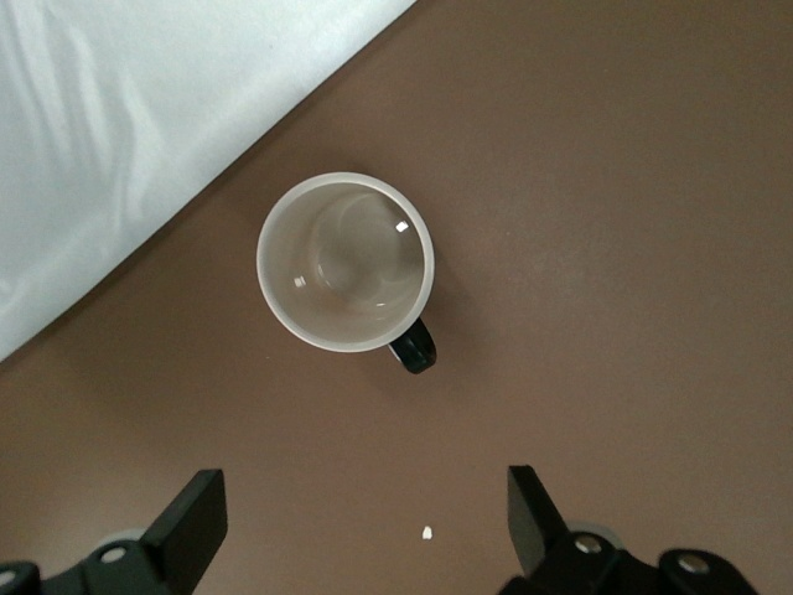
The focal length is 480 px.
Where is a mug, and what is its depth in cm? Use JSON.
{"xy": [347, 260], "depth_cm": 33.9}
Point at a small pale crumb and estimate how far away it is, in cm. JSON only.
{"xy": [425, 533], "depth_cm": 36.5}
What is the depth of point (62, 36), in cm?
33.1
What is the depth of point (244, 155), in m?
0.334
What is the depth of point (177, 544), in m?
0.117
